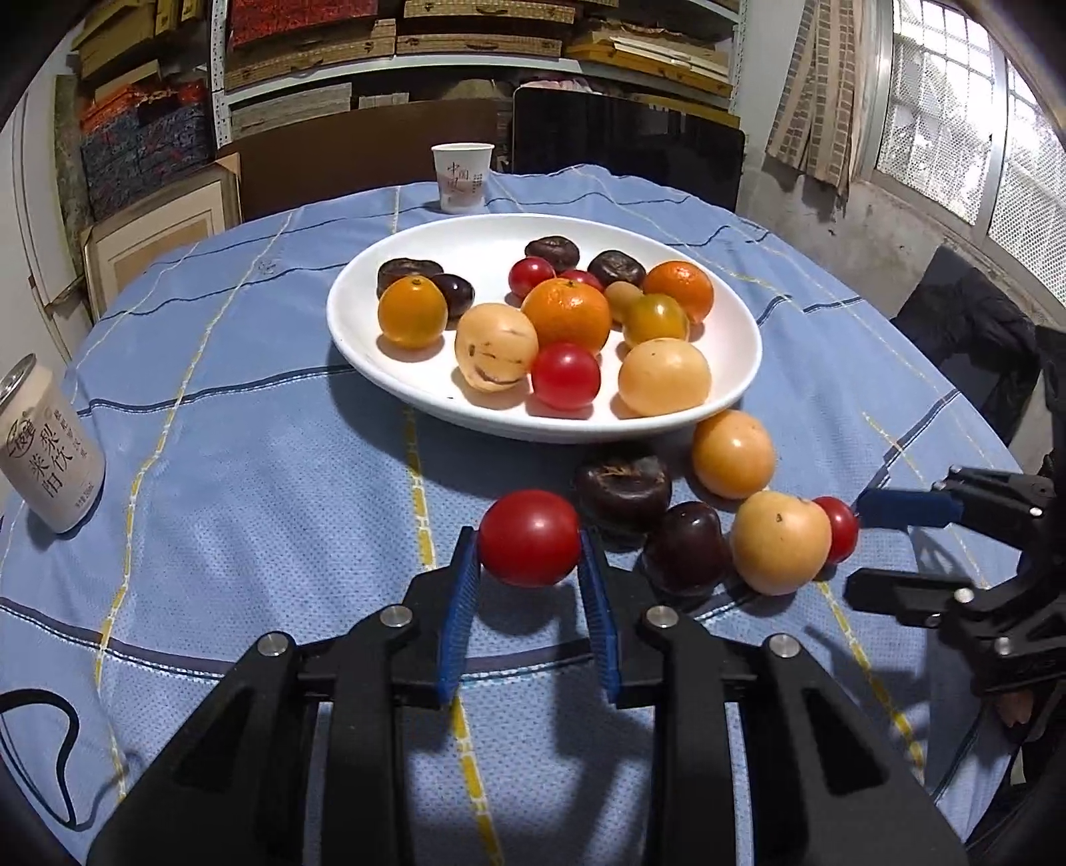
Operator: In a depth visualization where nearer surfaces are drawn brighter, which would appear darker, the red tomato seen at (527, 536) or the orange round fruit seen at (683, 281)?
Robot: the orange round fruit
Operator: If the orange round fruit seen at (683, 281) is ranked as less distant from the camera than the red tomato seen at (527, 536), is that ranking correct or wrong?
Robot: wrong
